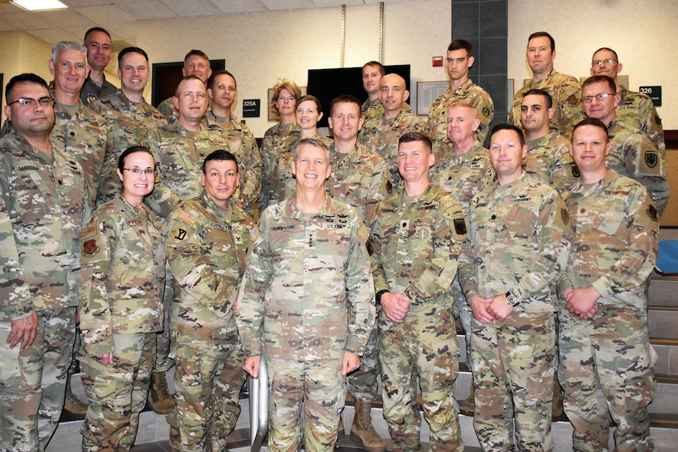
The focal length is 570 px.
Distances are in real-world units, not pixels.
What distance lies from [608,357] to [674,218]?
5225 mm

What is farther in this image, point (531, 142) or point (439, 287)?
point (531, 142)

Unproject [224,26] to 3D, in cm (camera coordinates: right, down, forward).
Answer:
(-169, -295, 832)

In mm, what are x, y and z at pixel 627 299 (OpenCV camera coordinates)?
(1477, 378, 2910)

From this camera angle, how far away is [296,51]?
26.5 ft

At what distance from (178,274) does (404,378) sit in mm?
1320

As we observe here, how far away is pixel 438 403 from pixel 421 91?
545cm

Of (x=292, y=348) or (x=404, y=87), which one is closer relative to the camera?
(x=292, y=348)

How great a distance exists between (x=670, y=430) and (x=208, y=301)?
2.70 meters

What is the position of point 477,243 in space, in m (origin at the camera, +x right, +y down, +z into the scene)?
(0.77, 0.10, 3.15)

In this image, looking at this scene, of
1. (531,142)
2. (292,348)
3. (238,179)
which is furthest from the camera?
(531,142)

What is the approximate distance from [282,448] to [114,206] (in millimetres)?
1520

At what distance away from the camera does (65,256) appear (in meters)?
3.00

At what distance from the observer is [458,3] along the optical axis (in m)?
6.38

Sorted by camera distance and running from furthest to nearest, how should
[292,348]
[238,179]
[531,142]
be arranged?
[531,142] → [238,179] → [292,348]

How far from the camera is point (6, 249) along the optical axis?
274 centimetres

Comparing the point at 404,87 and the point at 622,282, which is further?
the point at 404,87

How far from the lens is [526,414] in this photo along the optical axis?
2851 mm

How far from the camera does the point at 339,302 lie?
9.25 ft

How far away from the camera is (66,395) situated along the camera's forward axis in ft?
11.2

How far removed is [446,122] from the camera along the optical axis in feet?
14.7

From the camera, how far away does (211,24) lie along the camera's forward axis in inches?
329

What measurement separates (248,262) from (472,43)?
4.70m
